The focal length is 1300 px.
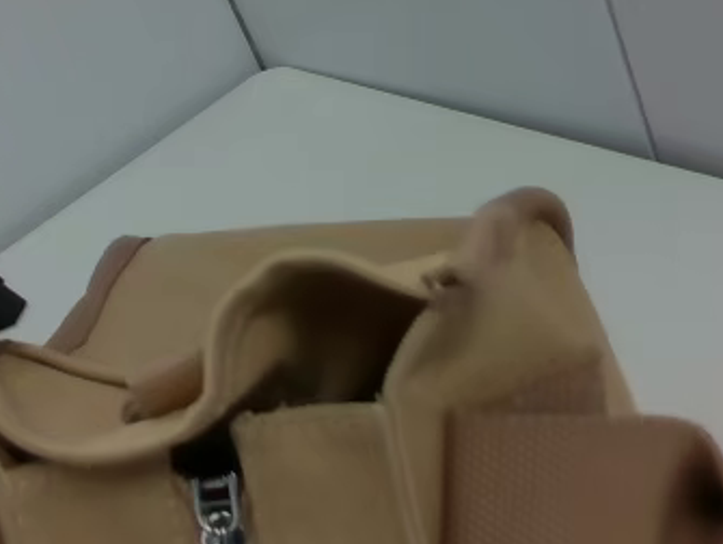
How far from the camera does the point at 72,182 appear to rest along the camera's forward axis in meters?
0.970

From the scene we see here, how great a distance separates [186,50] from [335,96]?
0.135 meters

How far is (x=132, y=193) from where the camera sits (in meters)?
0.939

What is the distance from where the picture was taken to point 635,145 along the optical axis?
74.2cm

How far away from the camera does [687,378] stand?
23.05 inches

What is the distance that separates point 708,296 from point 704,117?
4.40 inches

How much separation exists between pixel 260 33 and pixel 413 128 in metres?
0.209

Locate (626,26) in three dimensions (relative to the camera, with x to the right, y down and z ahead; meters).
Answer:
(0.139, -0.128, 0.683)

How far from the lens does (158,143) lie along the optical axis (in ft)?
3.249

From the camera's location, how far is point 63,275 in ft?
2.876

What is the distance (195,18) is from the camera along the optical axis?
992mm

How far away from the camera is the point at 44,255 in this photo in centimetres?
90.9

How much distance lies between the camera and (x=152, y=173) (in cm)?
95.0

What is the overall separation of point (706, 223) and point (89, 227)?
1.461 feet

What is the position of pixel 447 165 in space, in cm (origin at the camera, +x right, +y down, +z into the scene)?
(5.3, -6.6, 80.4)

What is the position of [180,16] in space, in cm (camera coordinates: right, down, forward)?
(-13.8, -19.5, 98.4)
